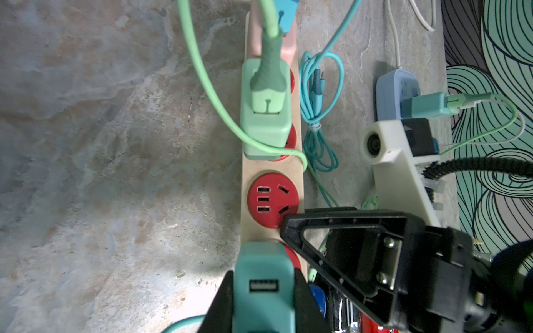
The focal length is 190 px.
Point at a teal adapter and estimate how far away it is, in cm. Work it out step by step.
Pixel: (263, 278)
Endpoints: (233, 287), (294, 287)
Size in pixels = 294 − 233 = 61 px
Real size ≈ 2.7 cm
Distance from the camera = focal length × real size ÷ size in pixels = 190 × 2.7 ÷ 61 = 8.4 cm
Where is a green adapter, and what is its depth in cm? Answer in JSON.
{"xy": [267, 126], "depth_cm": 9.5}
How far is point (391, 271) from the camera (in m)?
0.120
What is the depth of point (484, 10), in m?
0.444
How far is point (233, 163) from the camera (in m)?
0.178
